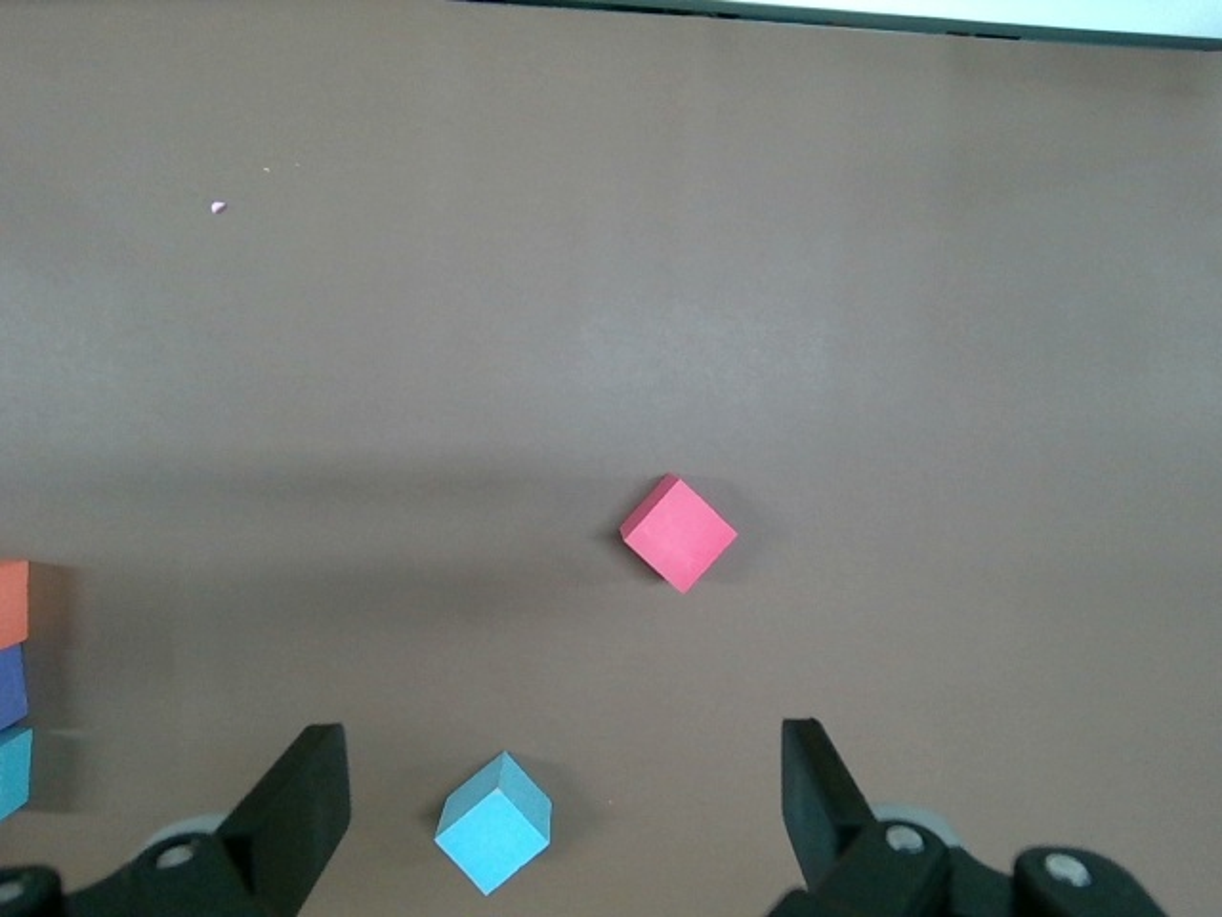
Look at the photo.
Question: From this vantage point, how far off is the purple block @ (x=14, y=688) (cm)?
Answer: 55.2cm

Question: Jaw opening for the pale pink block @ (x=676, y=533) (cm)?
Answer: 6.6cm

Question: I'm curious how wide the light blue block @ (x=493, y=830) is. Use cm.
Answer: 7.8cm

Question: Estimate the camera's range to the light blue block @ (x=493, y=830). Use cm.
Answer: 53.6cm

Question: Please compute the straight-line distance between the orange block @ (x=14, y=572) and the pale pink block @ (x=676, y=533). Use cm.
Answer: 49.4cm

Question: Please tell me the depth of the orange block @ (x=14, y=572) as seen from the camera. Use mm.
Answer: 546mm

